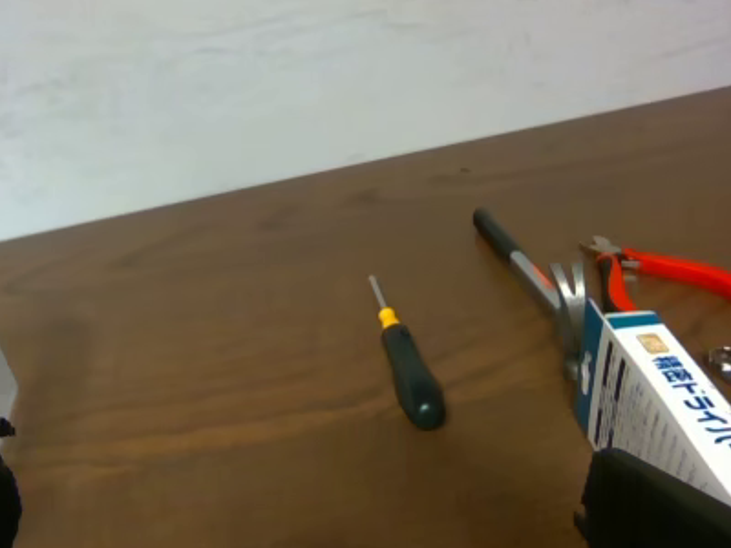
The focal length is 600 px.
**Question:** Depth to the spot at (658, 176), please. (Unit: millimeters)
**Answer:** The depth is 522 millimeters.

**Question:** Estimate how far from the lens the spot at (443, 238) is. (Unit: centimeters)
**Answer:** 47.8 centimeters, roughly.

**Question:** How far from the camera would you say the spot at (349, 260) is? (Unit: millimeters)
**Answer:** Estimated at 468 millimeters.

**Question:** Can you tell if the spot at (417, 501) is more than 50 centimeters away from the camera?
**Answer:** nope

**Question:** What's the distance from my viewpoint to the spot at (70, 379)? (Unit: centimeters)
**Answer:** 38.1 centimeters.

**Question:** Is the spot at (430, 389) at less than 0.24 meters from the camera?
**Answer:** nope

